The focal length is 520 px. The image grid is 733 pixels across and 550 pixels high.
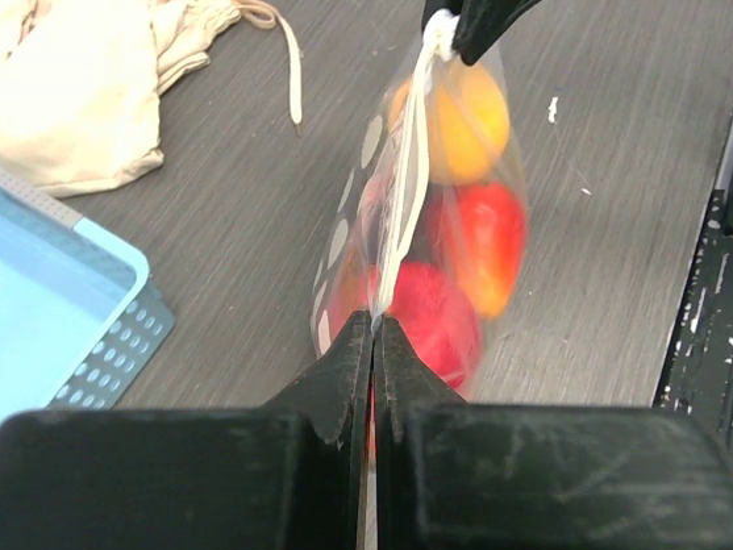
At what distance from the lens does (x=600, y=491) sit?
0.032 m

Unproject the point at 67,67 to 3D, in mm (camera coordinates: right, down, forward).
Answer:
(-247, -172, 425)

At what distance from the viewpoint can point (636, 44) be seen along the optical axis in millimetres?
507

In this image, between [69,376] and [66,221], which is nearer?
[69,376]

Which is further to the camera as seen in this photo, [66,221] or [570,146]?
[570,146]

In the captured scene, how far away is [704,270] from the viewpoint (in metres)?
0.402

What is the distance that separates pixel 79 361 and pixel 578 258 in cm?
35.5

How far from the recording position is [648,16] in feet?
1.721

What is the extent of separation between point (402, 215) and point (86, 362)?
0.234m

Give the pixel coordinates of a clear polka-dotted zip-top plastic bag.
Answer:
[349, 234]

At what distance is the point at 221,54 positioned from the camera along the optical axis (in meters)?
0.500

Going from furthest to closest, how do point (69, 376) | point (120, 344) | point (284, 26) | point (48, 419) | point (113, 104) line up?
point (284, 26) > point (113, 104) > point (120, 344) > point (69, 376) > point (48, 419)

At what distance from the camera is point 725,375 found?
36.7cm

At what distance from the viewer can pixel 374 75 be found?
1.601 ft

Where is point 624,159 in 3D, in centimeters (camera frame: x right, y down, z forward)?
(22.8, -10.2, 44.7)

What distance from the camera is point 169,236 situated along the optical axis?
0.417m

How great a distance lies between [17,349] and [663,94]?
0.592 m

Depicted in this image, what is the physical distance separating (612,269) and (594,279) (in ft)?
0.062
